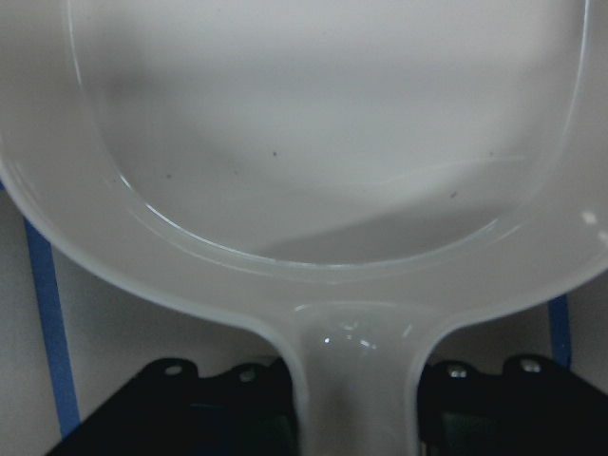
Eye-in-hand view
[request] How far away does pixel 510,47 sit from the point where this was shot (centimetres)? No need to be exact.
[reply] 18 centimetres
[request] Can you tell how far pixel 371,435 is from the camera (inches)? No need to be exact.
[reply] 4 inches
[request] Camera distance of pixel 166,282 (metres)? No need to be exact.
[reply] 0.14 metres
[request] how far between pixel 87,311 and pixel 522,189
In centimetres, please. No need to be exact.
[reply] 20 centimetres
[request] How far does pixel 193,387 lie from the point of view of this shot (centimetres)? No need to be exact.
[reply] 10 centimetres
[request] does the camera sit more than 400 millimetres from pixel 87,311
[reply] no
